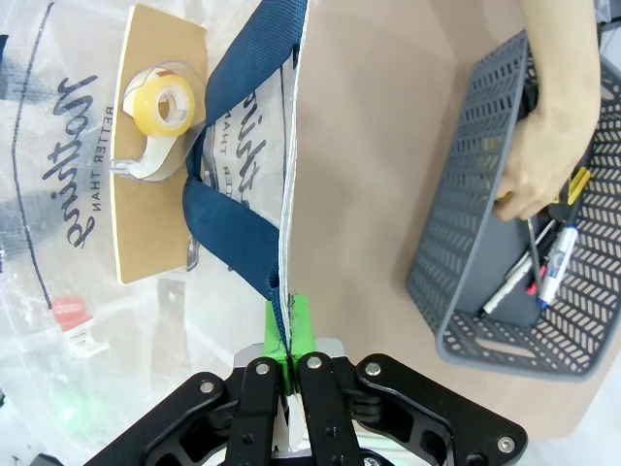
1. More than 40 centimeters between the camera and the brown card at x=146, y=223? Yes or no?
No.
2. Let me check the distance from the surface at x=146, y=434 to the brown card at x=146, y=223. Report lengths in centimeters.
About 19.1 centimeters.
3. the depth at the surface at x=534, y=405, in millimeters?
About 437 millimeters.
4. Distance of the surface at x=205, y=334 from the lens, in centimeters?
About 37.5 centimeters.
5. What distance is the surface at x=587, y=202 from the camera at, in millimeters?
About 337 millimeters.
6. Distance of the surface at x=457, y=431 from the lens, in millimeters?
About 72 millimeters.
